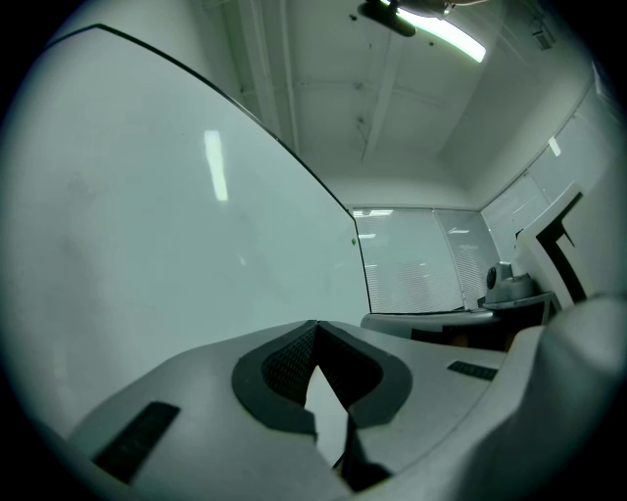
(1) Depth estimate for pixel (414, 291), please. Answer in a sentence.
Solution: From where the picture was taken, pixel (414, 291) is about 138cm away.
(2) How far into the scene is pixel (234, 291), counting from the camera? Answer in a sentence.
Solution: The distance between the lens and pixel (234, 291) is 17cm.
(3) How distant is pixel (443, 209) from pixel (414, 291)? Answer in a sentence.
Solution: Taking depth into account, pixel (414, 291) and pixel (443, 209) are 130cm apart.
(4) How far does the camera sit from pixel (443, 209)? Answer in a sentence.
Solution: The camera sees pixel (443, 209) at a depth of 169cm.
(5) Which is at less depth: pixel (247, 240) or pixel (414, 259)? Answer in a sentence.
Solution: From the camera's viewpoint, the closer of pixel (247, 240) and pixel (414, 259) is pixel (247, 240).
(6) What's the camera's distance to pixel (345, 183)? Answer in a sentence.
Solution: From the lens, pixel (345, 183) is about 179cm away.
